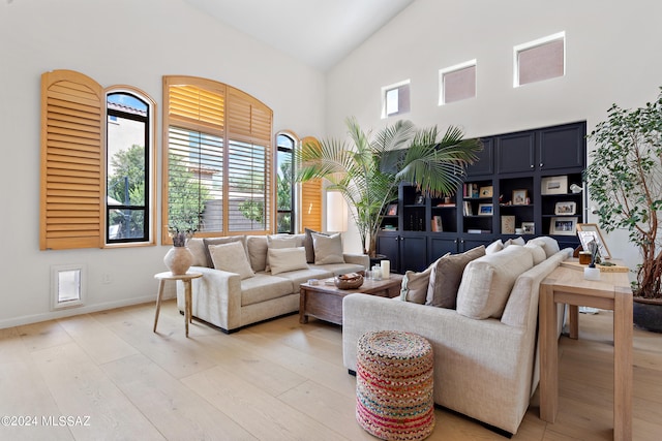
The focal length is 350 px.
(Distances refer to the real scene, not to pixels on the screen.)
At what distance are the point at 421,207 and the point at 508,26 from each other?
2822 millimetres

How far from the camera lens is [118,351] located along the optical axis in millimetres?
2727

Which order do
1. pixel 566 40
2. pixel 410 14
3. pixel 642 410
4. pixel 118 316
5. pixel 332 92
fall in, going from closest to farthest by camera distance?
pixel 642 410 < pixel 118 316 < pixel 566 40 < pixel 410 14 < pixel 332 92

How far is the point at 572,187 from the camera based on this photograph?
153 inches

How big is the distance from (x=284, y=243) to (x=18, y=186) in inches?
107

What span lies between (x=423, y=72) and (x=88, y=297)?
554 centimetres

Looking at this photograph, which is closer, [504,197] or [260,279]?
[260,279]

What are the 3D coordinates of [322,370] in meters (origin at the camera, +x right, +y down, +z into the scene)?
(-0.06, 1.05, 2.43)

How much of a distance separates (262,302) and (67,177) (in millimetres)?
2428

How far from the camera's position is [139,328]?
10.7 ft

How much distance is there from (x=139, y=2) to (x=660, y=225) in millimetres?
6425

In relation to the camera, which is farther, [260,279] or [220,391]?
[260,279]

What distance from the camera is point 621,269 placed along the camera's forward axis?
2.12 meters

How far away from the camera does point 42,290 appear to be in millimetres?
3496

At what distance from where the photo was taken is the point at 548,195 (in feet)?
14.7

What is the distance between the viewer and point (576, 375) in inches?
93.0

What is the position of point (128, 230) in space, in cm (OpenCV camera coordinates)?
(-246, 13, 421)

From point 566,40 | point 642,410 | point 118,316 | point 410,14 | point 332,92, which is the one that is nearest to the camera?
point 642,410

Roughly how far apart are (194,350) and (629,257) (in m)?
4.73

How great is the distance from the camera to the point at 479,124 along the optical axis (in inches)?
197

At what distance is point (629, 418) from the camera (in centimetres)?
160

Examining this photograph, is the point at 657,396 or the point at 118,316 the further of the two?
the point at 118,316

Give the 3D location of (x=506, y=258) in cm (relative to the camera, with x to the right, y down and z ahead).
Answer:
(98, 21, 193)
